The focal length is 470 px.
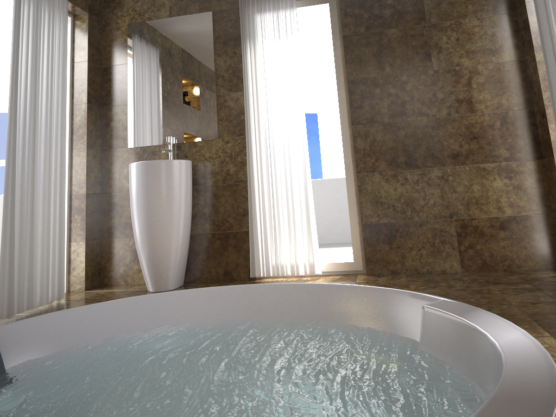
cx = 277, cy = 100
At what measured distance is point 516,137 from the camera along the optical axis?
327cm

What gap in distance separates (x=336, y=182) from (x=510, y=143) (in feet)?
9.68

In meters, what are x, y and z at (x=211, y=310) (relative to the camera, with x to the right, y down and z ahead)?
(-0.29, 0.92, 2.06)

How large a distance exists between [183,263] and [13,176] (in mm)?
1280

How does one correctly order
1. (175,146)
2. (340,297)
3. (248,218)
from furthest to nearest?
1. (175,146)
2. (248,218)
3. (340,297)

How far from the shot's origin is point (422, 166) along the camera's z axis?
3.36m

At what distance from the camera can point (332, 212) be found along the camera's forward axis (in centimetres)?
594

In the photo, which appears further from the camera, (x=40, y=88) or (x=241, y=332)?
(x=40, y=88)

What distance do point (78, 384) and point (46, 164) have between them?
2.03m

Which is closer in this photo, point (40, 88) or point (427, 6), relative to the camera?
point (40, 88)

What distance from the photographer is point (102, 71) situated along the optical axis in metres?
4.03

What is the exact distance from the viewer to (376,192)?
3392 millimetres

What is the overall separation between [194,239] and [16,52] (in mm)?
1820

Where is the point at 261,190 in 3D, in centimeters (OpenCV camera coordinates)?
(-12, 67, 351)

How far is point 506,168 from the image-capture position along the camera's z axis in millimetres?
3248

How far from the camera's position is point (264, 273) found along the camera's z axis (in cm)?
339

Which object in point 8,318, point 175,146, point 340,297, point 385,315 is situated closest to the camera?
point 385,315

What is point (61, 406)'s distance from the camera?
48.9 inches

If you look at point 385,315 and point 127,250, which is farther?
point 127,250

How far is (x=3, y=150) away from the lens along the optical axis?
372 cm

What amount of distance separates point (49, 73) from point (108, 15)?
38.8 inches

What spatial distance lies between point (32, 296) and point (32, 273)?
131 mm

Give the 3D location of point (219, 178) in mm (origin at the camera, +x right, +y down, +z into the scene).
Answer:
(-458, 605, 3649)
